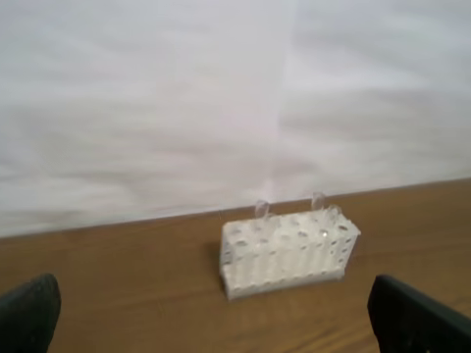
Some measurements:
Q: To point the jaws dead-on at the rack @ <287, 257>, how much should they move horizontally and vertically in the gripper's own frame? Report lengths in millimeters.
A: It's 84 mm right and 215 mm down in the gripper's frame.
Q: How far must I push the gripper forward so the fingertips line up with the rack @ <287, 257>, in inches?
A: The rack @ <287, 257> is 10.7 in ahead.
